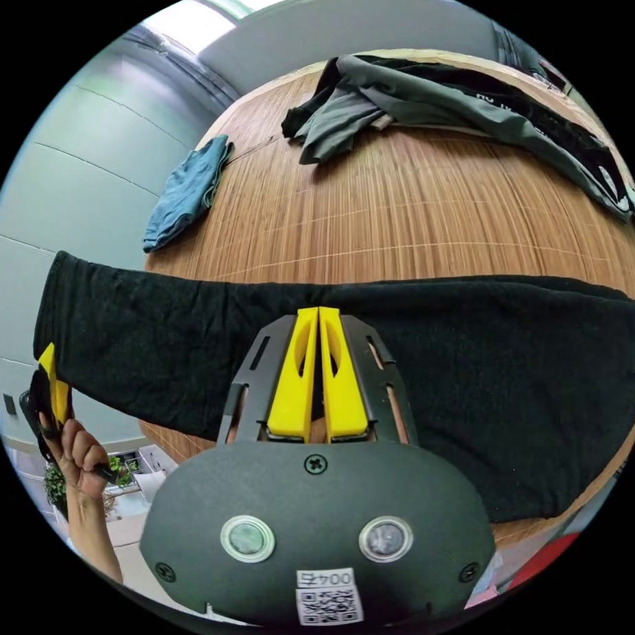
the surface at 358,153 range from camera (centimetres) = 24.1
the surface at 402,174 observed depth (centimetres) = 20.8
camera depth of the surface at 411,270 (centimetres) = 19.1
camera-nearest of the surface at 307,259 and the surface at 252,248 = surface at 307,259
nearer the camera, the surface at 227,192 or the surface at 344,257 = surface at 344,257
